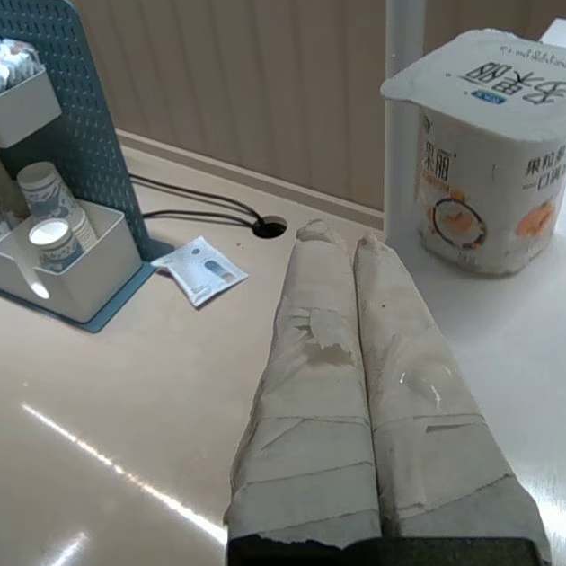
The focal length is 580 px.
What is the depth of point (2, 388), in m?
0.79
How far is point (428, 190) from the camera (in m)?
0.20
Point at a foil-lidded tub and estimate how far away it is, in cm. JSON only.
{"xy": [499, 149], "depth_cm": 17.2}
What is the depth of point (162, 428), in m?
0.72
